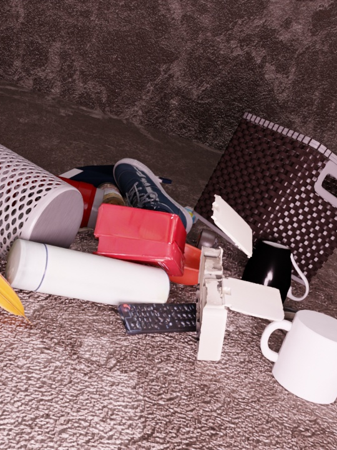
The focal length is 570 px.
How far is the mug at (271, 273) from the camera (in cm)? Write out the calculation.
Edge pixels: (249, 257), (309, 291)
Physical span parallel to the image plane ≈ 12.3 cm
Span in pixels = √((309 − 249)² + (291 − 257)²) = 69 px
Distance from the camera = focal length × physical span / span in pixels = 570 × 12.3 / 69 = 101.6 cm
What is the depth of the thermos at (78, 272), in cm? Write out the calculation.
Edge pixels: (6, 260), (169, 293)
Physical span parallel to the image plane ≈ 23.3 cm
Span in pixels = √((169 − 6)² + (293 − 260)²) = 166 px
Distance from the camera = focal length × physical span / span in pixels = 570 × 23.3 / 166 = 80.0 cm
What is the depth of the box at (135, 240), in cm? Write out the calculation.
Edge pixels: (94, 229), (185, 248)
Physical span parallel to the image plane ≈ 14.4 cm
Span in pixels = √((185 − 94)² + (248 − 229)²) = 93 px
Distance from the camera = focal length × physical span / span in pixels = 570 × 14.4 / 93 = 88.3 cm
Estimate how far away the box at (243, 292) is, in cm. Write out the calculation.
Edge pixels: (216, 195), (219, 359)
Physical span parallel to the image plane ≈ 21.7 cm
Span in pixels = √((219 − 216)² + (359 − 195)²) = 164 px
Distance from the camera = focal length × physical span / span in pixels = 570 × 21.7 / 164 = 75.4 cm
